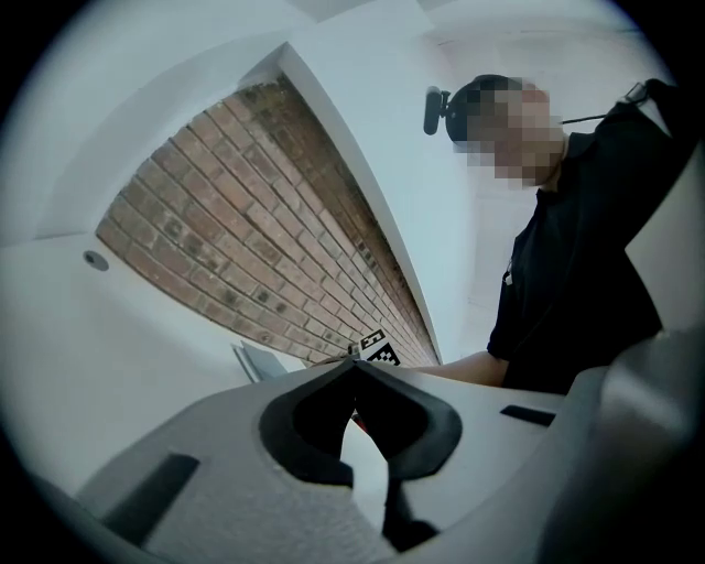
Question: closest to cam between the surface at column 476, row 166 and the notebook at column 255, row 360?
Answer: The notebook at column 255, row 360

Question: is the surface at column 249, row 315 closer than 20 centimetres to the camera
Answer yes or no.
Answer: No

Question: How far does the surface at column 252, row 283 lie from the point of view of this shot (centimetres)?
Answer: 46.9 centimetres

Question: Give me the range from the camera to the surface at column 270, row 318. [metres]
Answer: 0.535 metres

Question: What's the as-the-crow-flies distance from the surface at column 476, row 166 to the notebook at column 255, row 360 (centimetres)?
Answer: 254.6 centimetres

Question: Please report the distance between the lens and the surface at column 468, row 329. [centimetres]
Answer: 390.7 centimetres

